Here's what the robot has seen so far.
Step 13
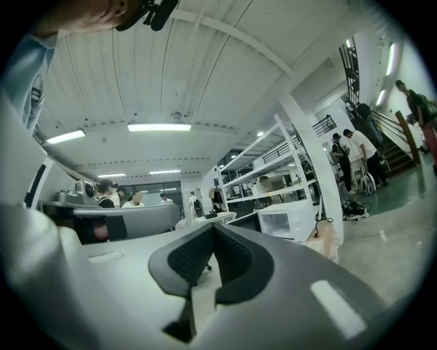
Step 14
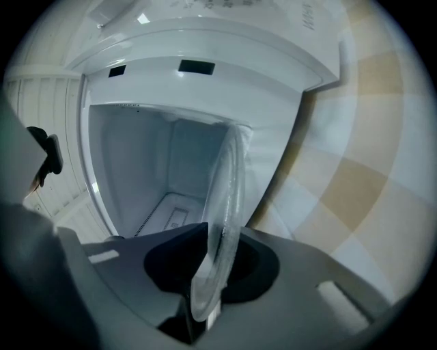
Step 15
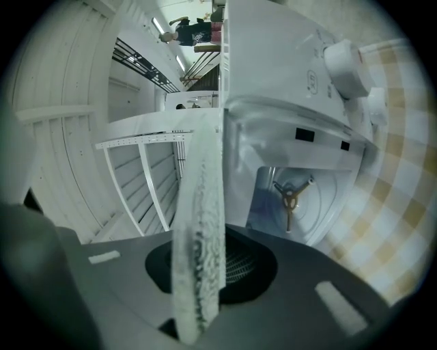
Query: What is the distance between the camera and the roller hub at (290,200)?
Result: Maybe 0.8ft.
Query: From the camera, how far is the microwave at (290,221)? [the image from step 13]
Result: The microwave at (290,221) sits about 2.0ft away.
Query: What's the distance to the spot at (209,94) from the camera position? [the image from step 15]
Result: It's 7.8ft away.
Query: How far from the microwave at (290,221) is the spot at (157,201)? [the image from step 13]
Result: Roughly 17.9ft.
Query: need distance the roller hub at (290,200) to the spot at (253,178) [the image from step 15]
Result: I'd say 0.8ft.
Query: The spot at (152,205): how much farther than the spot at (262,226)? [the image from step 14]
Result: The spot at (152,205) is 0.6ft farther back.
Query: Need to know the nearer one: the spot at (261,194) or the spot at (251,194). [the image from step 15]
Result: It's the spot at (251,194).
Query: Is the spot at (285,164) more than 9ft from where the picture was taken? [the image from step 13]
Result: Nope.
